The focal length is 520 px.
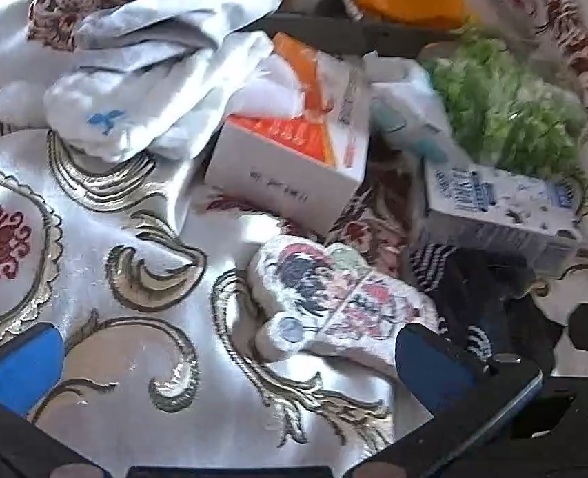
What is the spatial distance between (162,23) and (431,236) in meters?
0.20

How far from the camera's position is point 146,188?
0.825ft

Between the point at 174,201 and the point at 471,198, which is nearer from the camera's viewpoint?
the point at 174,201

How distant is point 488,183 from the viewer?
1.027 feet

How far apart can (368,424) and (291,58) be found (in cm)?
22.8

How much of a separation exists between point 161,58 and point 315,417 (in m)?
0.20

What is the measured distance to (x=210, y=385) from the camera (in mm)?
189

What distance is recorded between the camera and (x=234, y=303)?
0.21 metres

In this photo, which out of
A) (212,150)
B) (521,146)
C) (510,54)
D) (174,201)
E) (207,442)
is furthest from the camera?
(510,54)

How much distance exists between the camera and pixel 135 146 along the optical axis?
0.22 metres

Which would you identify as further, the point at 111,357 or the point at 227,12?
the point at 227,12

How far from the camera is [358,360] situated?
223 millimetres

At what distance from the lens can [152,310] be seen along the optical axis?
200 millimetres

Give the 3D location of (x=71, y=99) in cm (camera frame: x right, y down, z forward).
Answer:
(-11.4, -7.1, 24.1)

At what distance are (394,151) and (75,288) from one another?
23.7 centimetres

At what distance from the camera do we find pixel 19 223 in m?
0.20

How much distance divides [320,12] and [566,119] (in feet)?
0.69

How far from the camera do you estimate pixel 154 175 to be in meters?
0.26

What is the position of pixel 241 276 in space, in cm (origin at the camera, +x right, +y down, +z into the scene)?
(-2.2, 1.6, 22.1)

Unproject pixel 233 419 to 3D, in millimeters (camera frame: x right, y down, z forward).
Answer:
(-22, 68, 187)

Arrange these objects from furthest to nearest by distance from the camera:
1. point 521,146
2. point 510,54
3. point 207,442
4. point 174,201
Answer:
point 510,54, point 521,146, point 174,201, point 207,442

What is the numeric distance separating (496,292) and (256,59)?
18.9 centimetres

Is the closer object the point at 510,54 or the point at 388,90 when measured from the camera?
the point at 388,90
